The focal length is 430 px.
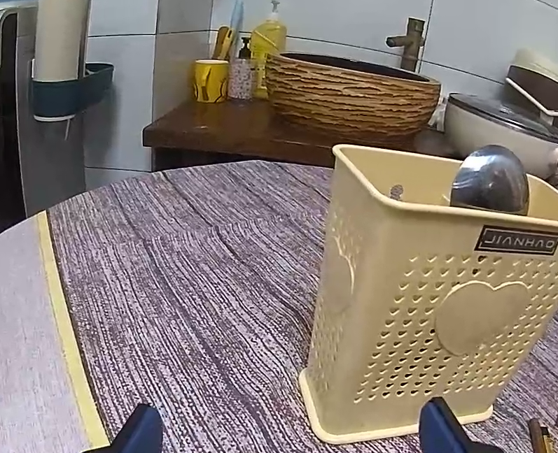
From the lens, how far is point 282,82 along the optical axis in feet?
2.705

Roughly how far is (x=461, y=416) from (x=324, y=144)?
61.3 centimetres

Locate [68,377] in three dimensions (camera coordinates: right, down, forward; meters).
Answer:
(-0.137, 0.092, 0.240)

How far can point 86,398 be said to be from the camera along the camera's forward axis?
228 mm

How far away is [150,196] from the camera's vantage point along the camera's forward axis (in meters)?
0.495

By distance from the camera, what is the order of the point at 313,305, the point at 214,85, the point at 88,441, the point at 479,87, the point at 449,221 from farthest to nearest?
the point at 479,87, the point at 214,85, the point at 313,305, the point at 88,441, the point at 449,221

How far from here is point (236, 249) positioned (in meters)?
0.406

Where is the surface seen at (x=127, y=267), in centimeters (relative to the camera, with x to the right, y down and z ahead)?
(-13.0, 3.2, 35.2)

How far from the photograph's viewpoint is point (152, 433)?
0.325 ft

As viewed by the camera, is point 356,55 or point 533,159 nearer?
point 533,159

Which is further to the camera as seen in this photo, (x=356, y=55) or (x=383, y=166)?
(x=356, y=55)

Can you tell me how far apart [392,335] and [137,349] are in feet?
0.579

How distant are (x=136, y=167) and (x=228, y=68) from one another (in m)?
0.349

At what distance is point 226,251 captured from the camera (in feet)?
1.324

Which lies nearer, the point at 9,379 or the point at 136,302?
the point at 9,379

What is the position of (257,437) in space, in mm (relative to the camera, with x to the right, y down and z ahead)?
(-12, 118, 220)

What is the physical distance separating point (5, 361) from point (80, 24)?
55.6 centimetres

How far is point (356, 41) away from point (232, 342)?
1035 mm

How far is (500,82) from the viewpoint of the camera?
109.3 centimetres

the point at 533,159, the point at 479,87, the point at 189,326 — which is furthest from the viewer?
the point at 479,87

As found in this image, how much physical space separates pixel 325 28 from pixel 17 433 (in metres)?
1.152

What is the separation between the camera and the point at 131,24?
75.7 cm

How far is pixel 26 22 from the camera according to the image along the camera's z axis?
1.798 ft
